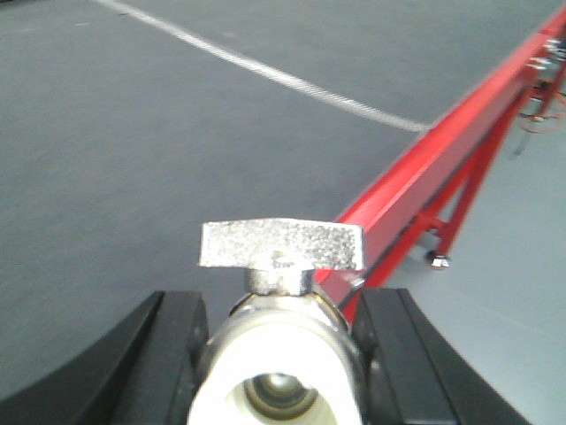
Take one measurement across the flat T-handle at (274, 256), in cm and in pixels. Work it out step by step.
Actual size ≈ 4.5 cm
Edge pixels: (201, 256), (363, 256)
Apparent size = 363 - 201 = 162 px
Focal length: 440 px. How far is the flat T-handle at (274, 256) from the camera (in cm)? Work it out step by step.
Depth = focal length · actual size / apparent size = 440 · 4.5 / 162 = 12.2 cm
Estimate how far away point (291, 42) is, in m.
0.856
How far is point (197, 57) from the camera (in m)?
0.796
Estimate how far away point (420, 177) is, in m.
0.541
